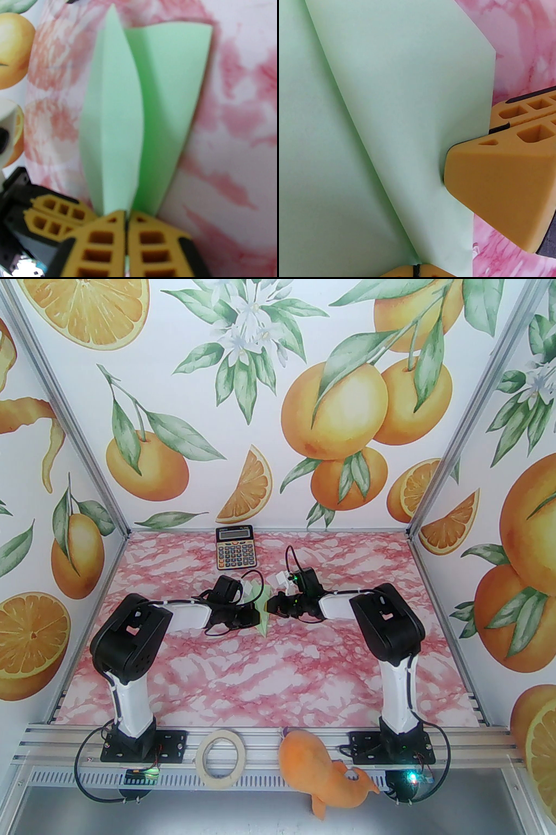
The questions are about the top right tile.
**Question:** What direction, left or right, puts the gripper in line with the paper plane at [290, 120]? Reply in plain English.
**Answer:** Pretty sure it's left.

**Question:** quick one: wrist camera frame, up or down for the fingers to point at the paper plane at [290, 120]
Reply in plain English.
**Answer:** Up, in its own frame.

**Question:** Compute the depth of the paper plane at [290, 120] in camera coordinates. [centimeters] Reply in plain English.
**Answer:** Estimated at 6.3 cm.

